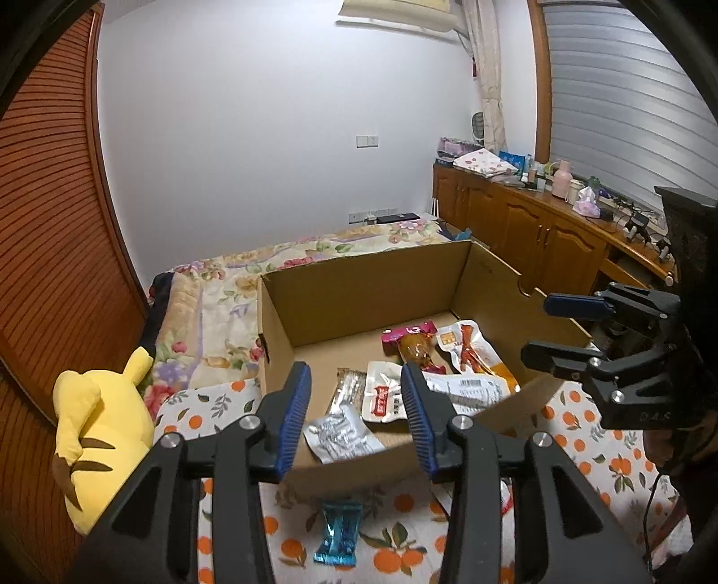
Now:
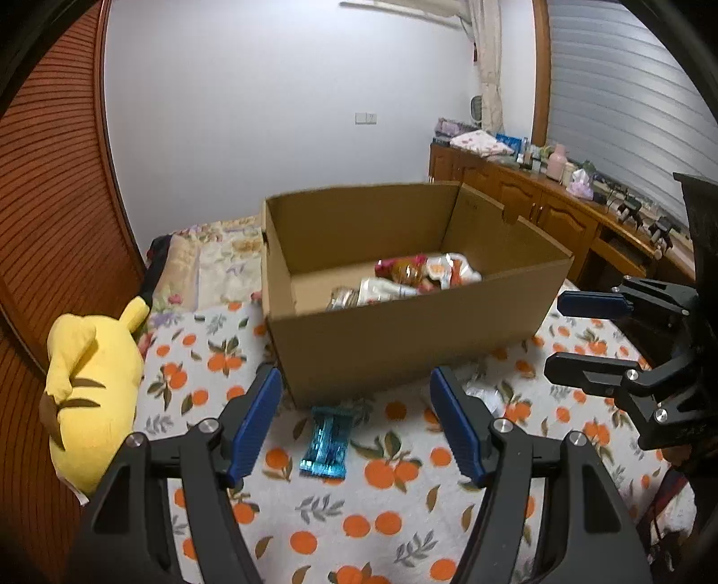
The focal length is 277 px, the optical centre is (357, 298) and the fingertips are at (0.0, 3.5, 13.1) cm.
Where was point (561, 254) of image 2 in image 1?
[585, 337]
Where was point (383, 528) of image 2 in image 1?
out of view
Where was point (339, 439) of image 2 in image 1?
[349, 533]
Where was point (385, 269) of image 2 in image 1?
[393, 344]
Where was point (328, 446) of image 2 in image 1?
[339, 541]
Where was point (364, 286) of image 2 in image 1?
[371, 371]
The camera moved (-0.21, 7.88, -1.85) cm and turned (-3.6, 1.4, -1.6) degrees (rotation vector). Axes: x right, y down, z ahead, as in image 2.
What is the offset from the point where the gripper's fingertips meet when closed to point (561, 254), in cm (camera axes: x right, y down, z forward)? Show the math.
Match in image 1: (585, 337)
Lens distortion: too large to triangulate
Estimated depth ~ 24.1 cm
Right of the camera ~ 22.5 cm
Down from the camera ~ -4.8 cm
Offset = (right, down, depth) - fingertips = (22.5, -4.8, 24.1) - (0.0, 3.5, 13.1) = (22.5, -8.3, 11.0) cm
Would the fingertips close on that exact spot? no
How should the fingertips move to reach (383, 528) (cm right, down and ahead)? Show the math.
Match in image 1: out of view, so can't triangulate
Estimated depth ~ 15.4 cm
Right of the camera ~ 1.9 cm
Down from the camera ~ 17.4 cm
Offset = (right, down, depth) - fingertips = (1.9, 17.4, 15.4) - (0.0, 3.5, 13.1) = (1.9, 13.9, 2.3) cm
Would the fingertips close on that exact spot? no
